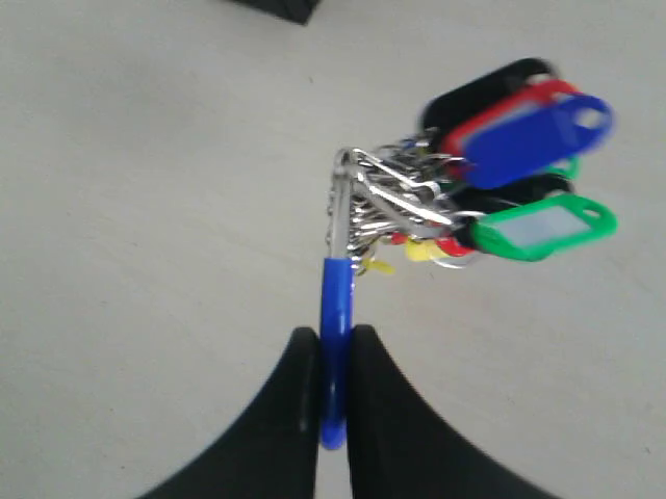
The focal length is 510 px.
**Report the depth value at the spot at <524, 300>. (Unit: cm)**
28.7 centimeters

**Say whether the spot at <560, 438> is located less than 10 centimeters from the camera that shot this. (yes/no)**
No

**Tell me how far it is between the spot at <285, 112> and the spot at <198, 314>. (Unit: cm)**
15.1 centimeters

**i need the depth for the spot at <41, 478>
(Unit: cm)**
34.4 centimeters

